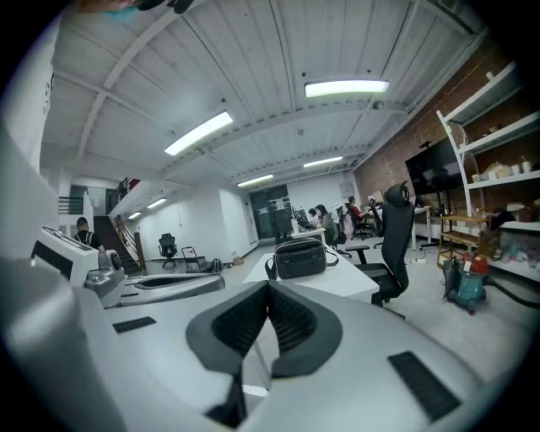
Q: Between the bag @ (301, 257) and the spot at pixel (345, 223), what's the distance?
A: 2.22 m
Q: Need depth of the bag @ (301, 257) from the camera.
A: 0.58 m
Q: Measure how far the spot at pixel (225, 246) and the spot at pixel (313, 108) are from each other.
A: 3.87 m
